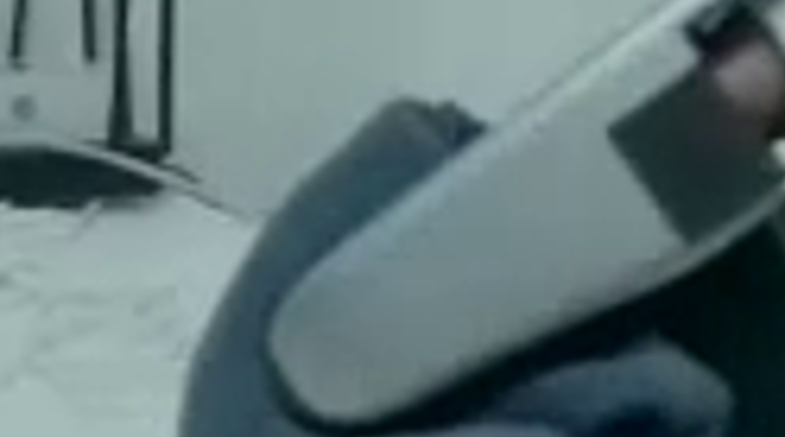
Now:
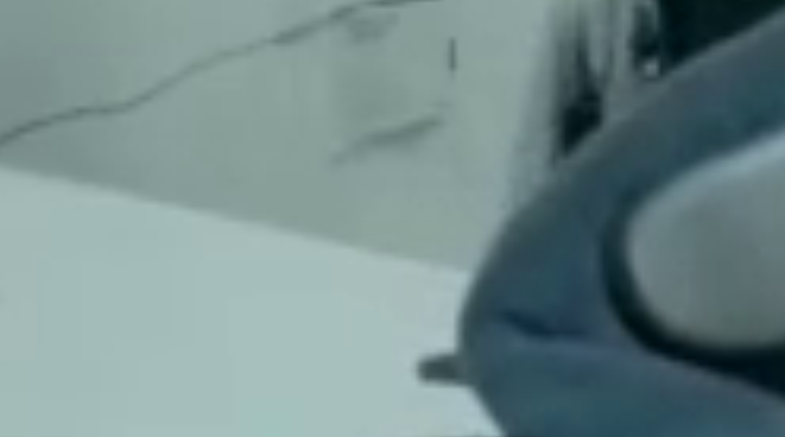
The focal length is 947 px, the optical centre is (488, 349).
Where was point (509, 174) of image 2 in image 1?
hidden
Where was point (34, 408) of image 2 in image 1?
out of view
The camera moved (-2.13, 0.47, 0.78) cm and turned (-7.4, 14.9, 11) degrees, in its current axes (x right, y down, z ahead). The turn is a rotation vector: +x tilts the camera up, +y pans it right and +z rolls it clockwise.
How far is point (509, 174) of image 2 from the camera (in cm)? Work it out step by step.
Match in image 1: hidden, so can't triangulate
Depth ≈ 176.9 cm
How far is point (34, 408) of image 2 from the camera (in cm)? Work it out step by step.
Match in image 1: out of view, so can't triangulate
Depth ≈ 34.3 cm
